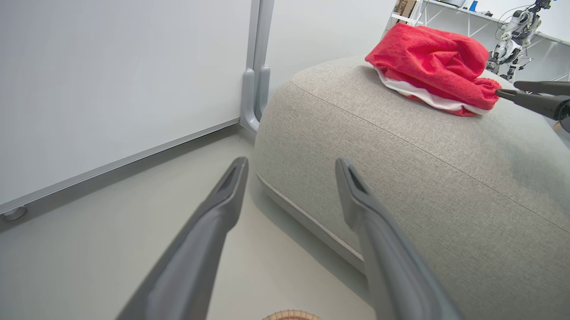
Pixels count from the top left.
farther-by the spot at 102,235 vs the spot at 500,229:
17.1 cm
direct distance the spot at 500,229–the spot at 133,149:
65.7 cm
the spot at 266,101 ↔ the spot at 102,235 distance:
56.3 cm
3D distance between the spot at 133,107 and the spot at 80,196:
24.1 cm
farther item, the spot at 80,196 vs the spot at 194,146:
the spot at 194,146
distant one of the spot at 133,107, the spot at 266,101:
the spot at 266,101
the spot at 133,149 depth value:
48.8 cm
